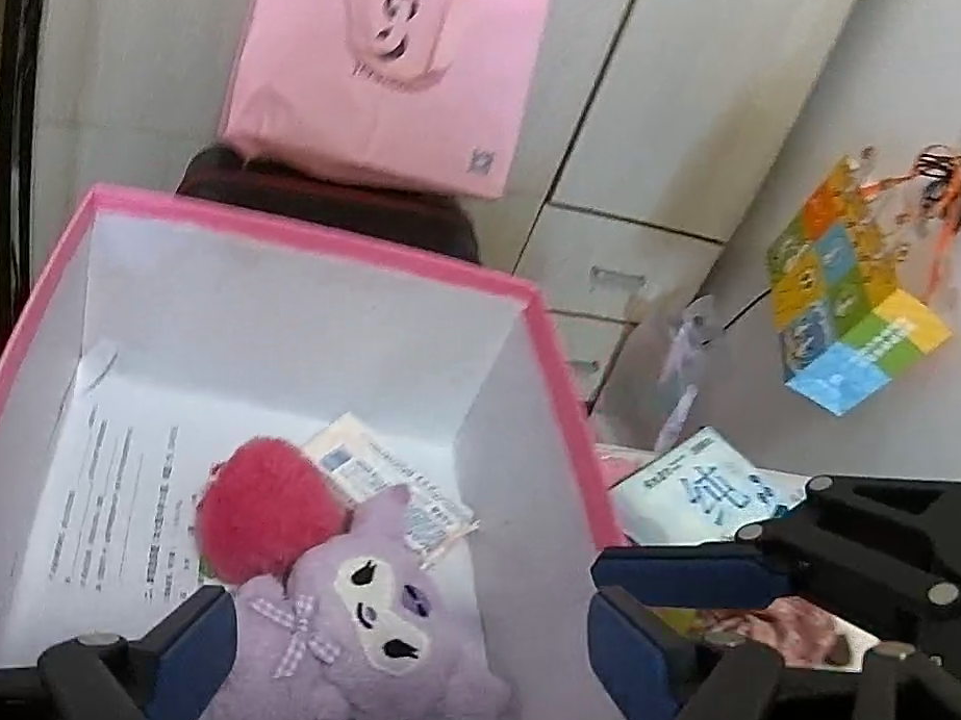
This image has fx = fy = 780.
A straight line from the plush @ 352,639 to the box @ 850,329 would be 73.2 cm long.
The red ball @ 271,507 measures 6.0 cm across.
The box @ 850,329 lies at roughly 75.9 cm from the camera.
The distance between the camera and the plush @ 352,639 comes out to 27.1 cm.
The nearer to the camera, of the red ball @ 271,507 and the small packet @ 346,451, is the red ball.
